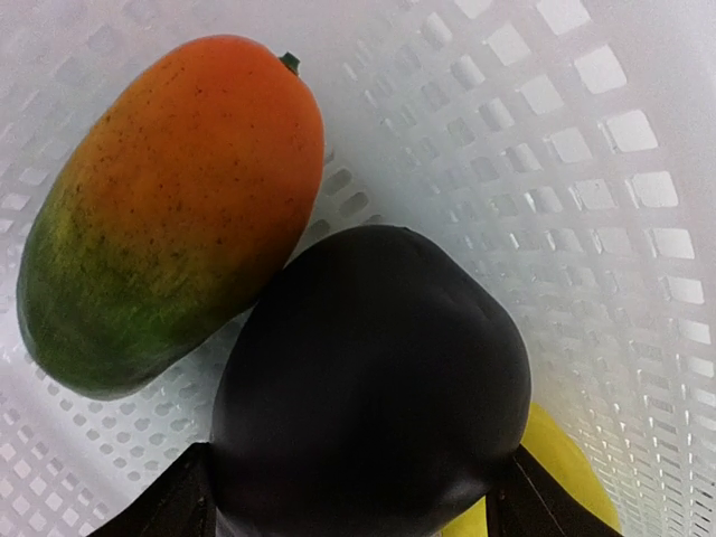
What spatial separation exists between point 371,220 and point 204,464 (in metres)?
0.09

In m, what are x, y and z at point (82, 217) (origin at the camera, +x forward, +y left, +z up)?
(0.062, 0.052, 0.010)

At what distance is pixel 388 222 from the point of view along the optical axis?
12.9cm

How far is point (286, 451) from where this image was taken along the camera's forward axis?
0.07 meters

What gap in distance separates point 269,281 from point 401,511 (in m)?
0.06

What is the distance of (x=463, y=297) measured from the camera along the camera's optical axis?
0.265 feet

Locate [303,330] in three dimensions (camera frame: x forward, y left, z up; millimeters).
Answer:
(77, 9, -12)

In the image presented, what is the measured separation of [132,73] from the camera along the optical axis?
11.6cm

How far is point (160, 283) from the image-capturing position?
2.74 inches

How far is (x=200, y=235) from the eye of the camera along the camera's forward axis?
70 millimetres

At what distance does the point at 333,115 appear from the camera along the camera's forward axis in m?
0.11

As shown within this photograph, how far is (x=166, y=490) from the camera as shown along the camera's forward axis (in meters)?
0.07

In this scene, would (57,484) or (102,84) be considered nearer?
(102,84)

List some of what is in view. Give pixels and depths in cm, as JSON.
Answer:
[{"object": "glossy purple eggplant", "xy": [369, 382], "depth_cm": 7.1}]

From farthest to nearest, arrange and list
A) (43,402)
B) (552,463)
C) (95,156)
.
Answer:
(43,402), (552,463), (95,156)

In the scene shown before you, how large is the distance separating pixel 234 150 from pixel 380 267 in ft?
0.12

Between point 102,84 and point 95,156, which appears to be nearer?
point 95,156
